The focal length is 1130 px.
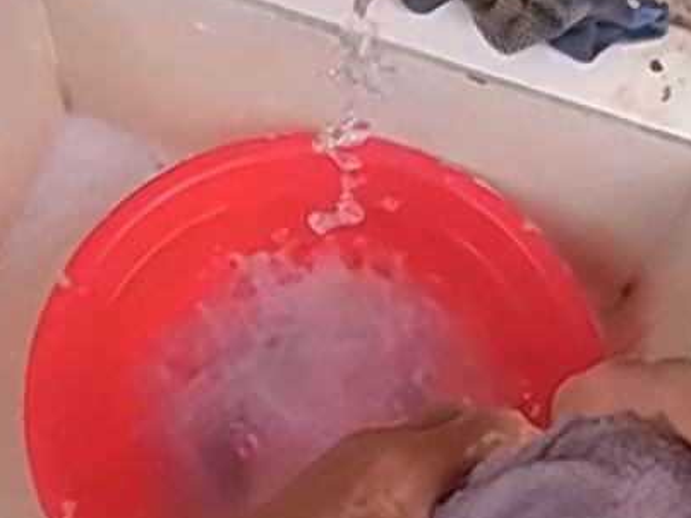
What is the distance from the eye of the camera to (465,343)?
2.317ft

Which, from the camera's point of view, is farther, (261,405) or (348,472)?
(261,405)

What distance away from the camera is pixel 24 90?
27.00 inches

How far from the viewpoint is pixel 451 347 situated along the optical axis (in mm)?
703

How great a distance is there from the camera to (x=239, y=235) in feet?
2.265

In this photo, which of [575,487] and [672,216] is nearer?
[575,487]

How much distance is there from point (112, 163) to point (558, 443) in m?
0.496

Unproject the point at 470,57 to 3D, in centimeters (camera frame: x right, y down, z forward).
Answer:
(6.6, -10.7, 60.3)

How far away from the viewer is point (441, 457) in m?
0.381

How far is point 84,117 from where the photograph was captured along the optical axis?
76.1 cm

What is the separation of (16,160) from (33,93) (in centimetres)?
4.3

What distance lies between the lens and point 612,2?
59.7 centimetres

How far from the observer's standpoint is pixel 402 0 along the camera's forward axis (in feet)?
1.978

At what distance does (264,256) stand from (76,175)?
6.00 inches

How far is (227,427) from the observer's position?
2.188 ft

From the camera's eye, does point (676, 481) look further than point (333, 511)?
No

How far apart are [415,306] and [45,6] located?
29.1 cm

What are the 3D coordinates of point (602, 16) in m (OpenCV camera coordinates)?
(0.134, -0.126, 0.596)

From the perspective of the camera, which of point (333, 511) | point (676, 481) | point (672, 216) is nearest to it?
point (676, 481)

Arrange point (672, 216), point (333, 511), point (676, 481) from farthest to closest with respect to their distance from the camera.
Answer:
1. point (672, 216)
2. point (333, 511)
3. point (676, 481)

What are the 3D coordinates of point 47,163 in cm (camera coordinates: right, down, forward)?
(-20.3, -6.4, 75.9)

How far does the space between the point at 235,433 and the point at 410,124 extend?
0.209 meters
